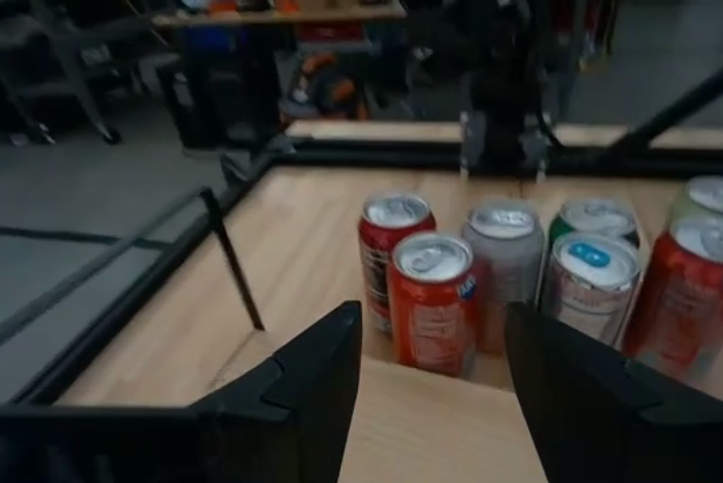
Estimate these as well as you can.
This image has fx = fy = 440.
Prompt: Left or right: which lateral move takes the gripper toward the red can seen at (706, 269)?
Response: right

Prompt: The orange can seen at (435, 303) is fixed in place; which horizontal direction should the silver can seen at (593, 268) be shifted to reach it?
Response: left

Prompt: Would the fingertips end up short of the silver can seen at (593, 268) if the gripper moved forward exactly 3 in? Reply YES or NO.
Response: YES

